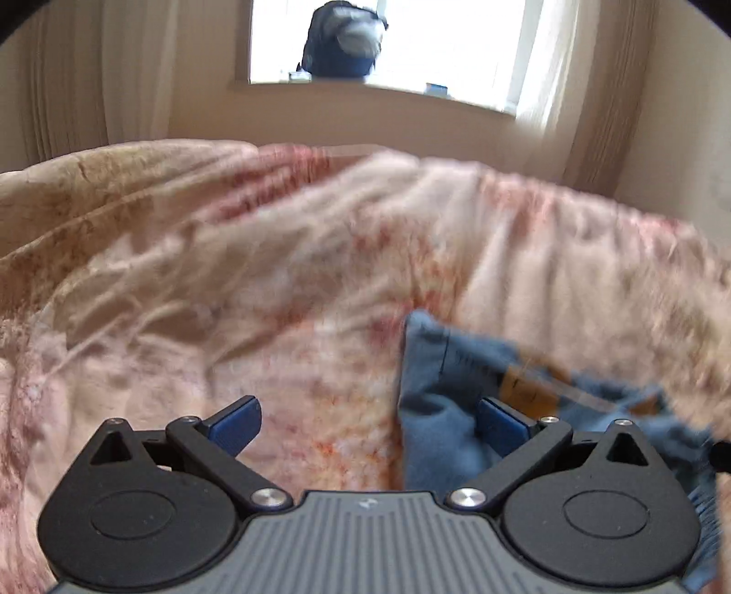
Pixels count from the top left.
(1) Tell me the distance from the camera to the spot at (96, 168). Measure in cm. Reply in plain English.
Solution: About 25.4 centimeters.
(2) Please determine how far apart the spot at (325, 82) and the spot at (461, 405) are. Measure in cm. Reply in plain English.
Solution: 150.7 centimeters or so.
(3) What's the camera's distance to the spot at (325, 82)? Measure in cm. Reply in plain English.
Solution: Maybe 119.8 centimeters.
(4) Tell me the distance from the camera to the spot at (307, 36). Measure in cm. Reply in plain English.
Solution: Around 117.1 centimeters.
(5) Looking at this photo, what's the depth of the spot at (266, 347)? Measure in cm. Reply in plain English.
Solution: It's roughly 19.6 centimeters from the lens.
